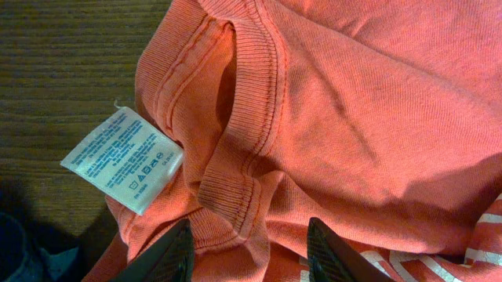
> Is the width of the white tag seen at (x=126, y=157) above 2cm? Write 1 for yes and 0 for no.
1
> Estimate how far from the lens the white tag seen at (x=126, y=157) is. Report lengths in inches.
4in
